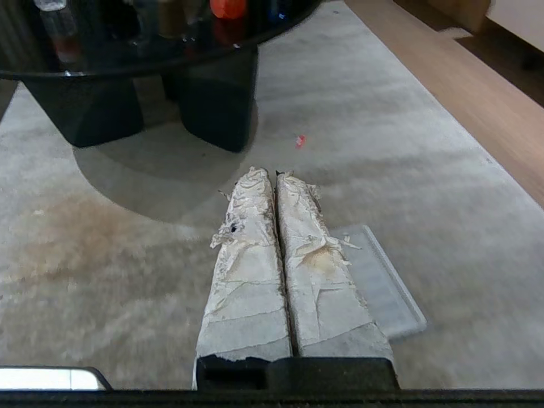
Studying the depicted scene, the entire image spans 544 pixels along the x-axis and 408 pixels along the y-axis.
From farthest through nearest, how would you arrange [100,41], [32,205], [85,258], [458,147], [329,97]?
[329,97] → [458,147] → [32,205] → [85,258] → [100,41]

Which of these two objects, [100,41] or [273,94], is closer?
[100,41]

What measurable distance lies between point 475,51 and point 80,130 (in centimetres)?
151.8

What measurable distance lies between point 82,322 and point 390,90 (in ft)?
3.953

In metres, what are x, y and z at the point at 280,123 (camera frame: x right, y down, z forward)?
(0.024, -0.261, 1.199)

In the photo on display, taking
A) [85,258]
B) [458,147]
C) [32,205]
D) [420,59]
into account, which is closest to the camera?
[85,258]

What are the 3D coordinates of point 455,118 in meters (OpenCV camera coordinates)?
(0.588, -0.277, 1.233)

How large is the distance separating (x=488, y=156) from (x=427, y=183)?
0.774ft

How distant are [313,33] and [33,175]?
126.8 centimetres

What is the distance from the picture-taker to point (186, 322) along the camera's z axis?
0.735 m

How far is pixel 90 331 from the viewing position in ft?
2.354

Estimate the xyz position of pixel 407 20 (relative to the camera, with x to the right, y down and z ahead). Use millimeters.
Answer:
(614, -838, 1729)

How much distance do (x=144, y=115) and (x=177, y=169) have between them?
0.313 meters

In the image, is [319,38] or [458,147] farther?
[319,38]

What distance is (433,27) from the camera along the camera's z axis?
167.9 cm

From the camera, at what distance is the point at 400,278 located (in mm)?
815

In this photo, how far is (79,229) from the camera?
35.24 inches

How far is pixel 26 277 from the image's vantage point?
2.618 feet

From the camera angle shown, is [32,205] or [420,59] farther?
[420,59]

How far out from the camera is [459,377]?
26.82 inches

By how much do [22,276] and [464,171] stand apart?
1.161 metres

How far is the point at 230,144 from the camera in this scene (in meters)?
1.087

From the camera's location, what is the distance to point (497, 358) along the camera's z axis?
704mm
